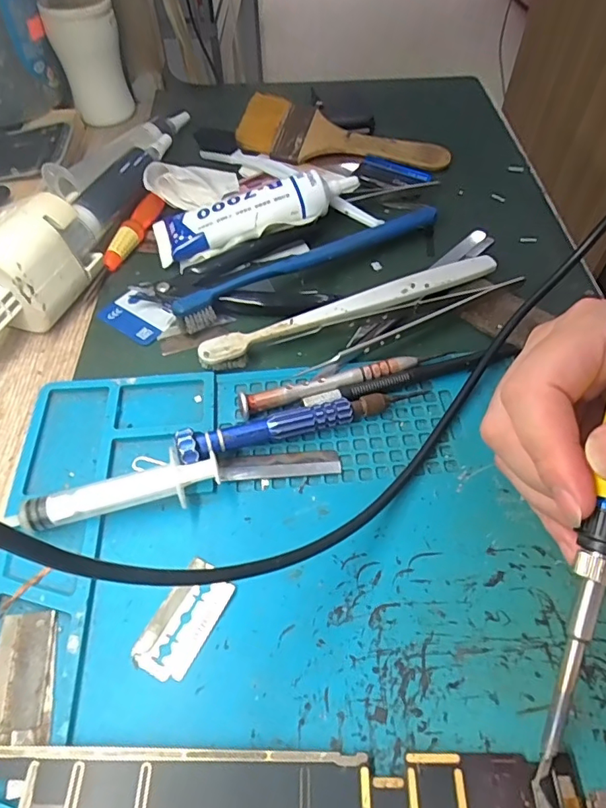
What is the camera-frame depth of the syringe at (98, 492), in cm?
21.6
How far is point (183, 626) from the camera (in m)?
0.19
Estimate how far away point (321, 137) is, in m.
0.39
